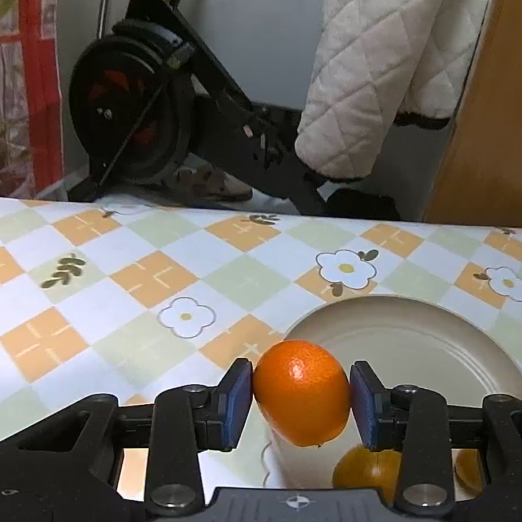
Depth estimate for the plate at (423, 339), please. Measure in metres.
around 0.329 m
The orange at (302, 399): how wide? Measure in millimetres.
around 33 mm
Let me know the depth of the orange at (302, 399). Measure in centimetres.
around 13.8 cm
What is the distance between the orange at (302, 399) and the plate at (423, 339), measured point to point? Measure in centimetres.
around 21.6 cm
